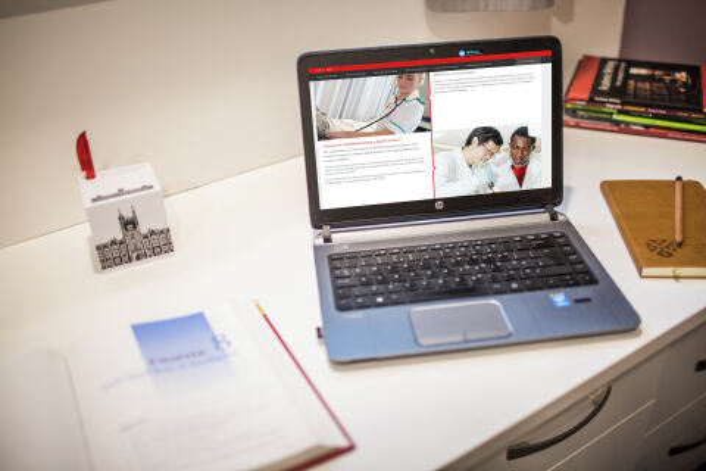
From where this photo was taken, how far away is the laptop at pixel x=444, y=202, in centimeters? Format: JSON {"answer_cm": 120.2}
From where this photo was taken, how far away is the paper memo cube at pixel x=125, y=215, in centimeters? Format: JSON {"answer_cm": 117.1}
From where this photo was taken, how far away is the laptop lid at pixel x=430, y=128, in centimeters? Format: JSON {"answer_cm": 118.6}
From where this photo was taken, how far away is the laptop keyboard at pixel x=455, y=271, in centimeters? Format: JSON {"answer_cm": 112.5}
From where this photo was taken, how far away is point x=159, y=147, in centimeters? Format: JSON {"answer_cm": 130.5}
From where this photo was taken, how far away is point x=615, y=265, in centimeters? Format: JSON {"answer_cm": 115.7}
